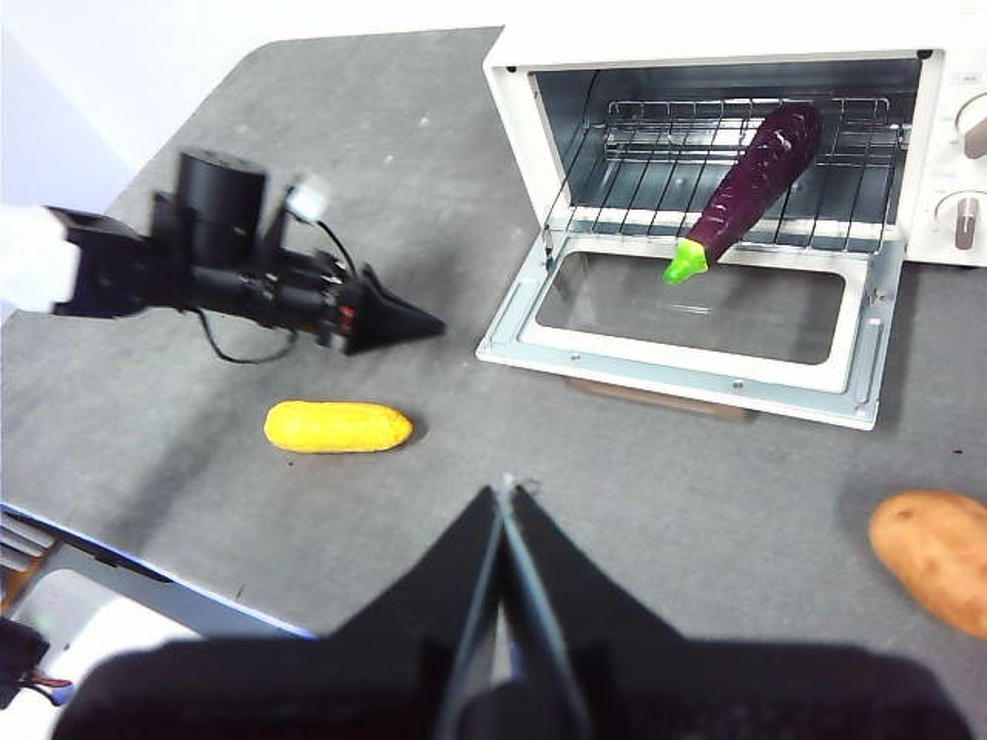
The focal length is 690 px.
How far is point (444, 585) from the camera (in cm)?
9.1
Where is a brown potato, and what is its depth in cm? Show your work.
Pixel: (936, 557)
Endpoints: (926, 489), (926, 609)
Size in pixels = 609 − 489 = 120 px
Physical size ≈ 6.6 cm
Distance from the camera = focal length × physical size / size in pixels = 690 × 6.6 / 120 = 38.0 cm
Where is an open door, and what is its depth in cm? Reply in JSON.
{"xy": [694, 324], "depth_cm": 56.7}
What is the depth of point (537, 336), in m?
0.558
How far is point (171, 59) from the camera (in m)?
1.243
